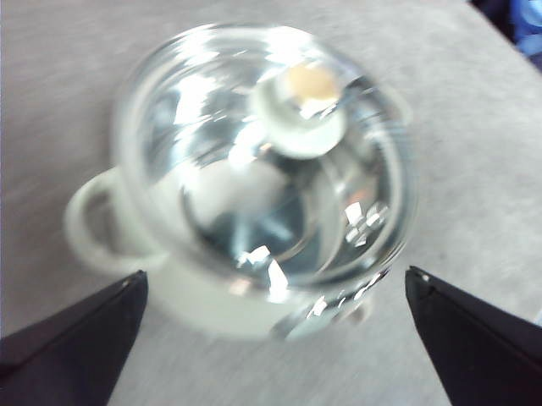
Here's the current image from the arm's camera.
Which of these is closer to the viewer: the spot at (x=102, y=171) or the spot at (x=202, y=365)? the spot at (x=202, y=365)
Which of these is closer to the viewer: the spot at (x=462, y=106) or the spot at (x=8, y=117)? the spot at (x=8, y=117)
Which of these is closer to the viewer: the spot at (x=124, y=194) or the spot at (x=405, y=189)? the spot at (x=124, y=194)
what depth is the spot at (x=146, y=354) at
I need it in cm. 32.5 cm
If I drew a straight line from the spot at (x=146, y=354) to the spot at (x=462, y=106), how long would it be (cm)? 58.6 cm
